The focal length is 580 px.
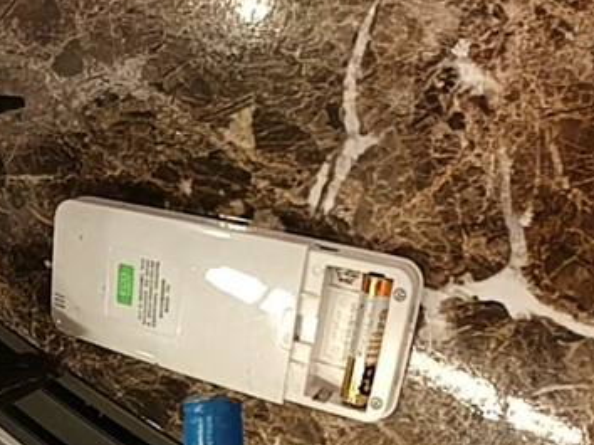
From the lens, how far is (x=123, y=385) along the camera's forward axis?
8.87 inches

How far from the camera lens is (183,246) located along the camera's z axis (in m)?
0.190

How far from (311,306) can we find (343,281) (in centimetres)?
1.3

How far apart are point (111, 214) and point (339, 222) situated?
8.1cm

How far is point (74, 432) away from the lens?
237mm

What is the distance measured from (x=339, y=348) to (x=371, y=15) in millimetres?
106

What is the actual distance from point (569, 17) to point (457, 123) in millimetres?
50

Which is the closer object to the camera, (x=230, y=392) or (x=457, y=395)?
(x=457, y=395)

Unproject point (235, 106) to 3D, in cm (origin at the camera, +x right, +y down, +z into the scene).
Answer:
(-2.1, -4.0, 19.7)

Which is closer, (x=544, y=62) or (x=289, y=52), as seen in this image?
(x=544, y=62)

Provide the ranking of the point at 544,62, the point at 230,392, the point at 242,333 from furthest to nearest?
the point at 230,392
the point at 242,333
the point at 544,62

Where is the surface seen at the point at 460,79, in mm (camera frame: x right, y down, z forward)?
(51, -44, 171)

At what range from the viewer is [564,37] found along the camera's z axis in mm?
159

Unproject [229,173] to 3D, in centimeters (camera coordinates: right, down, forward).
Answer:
(-2.4, -1.7, 20.0)

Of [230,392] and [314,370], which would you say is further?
[230,392]

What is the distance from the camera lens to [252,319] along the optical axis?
0.184 meters

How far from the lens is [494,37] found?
0.166m

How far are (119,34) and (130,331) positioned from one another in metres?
0.115

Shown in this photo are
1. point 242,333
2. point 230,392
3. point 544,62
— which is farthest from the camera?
point 230,392

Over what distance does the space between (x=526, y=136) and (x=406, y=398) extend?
0.306ft

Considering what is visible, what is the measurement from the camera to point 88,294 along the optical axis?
0.205 meters

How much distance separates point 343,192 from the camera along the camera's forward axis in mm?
188

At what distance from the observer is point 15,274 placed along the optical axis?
241mm
